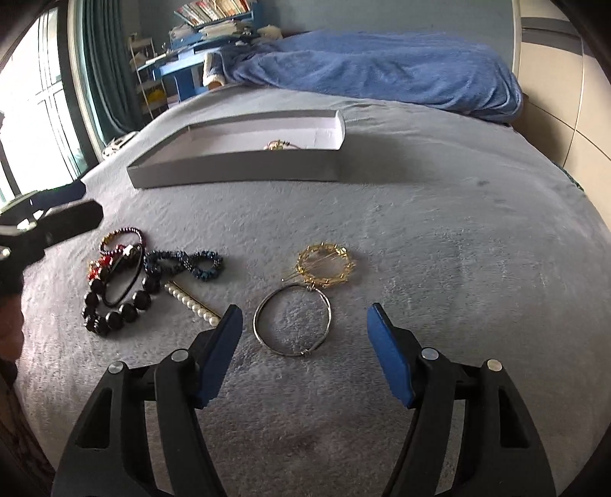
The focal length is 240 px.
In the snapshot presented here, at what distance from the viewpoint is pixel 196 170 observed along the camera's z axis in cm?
24.2

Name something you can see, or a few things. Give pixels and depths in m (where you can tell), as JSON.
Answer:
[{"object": "short pearl bar", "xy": [193, 302], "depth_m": 0.141}, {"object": "thin silver wire bangle", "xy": [293, 323]}, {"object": "grey bed cover", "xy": [439, 236], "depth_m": 0.176}]

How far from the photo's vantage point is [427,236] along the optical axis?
0.582ft

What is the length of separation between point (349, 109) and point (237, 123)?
0.891ft

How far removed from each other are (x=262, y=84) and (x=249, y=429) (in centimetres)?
109.3

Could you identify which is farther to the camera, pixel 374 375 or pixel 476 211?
pixel 476 211

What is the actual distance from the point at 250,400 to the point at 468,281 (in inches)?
6.51

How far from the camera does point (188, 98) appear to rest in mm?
1490

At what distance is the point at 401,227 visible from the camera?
18.6cm

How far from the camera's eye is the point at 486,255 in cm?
15.8

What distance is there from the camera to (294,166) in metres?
0.229

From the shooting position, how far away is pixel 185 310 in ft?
0.458

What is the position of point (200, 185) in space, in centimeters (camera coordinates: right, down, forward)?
(-12.2, -7.8, 25.5)

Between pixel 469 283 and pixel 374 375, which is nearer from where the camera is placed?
pixel 374 375

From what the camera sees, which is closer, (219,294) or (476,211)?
(219,294)

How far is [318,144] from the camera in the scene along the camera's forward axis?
31.2 cm

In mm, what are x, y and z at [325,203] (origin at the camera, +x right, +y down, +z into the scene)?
(21, -43, 213)

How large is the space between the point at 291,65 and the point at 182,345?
104.8cm
